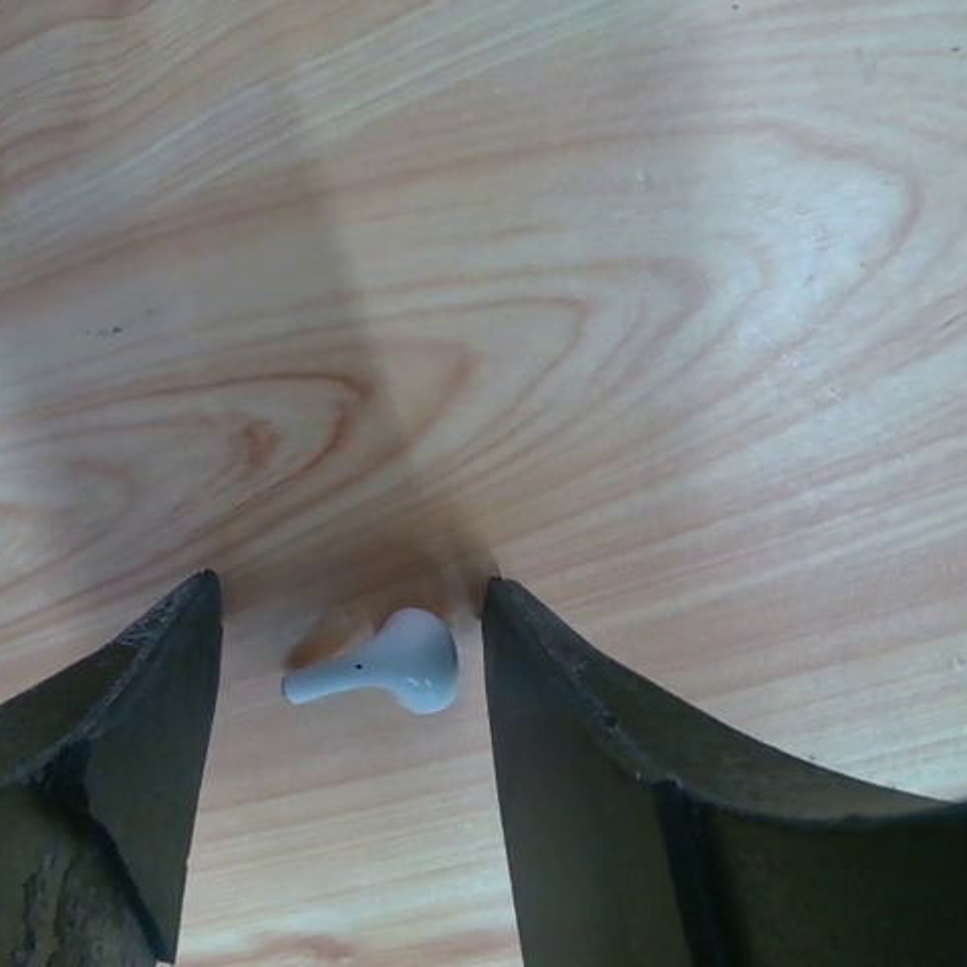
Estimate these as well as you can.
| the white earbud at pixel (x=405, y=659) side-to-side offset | Right: 9mm |
